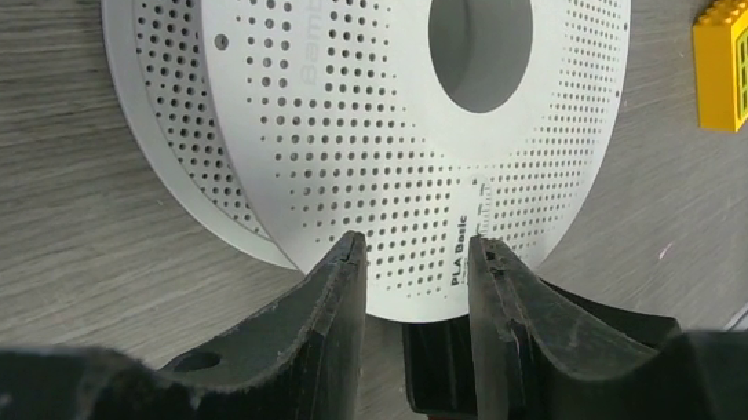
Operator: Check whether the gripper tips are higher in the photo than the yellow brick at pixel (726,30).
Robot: No
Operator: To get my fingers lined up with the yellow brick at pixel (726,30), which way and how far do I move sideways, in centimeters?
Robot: right 23.2
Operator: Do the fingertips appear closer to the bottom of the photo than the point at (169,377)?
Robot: No
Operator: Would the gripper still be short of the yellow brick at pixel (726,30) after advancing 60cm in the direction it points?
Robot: No
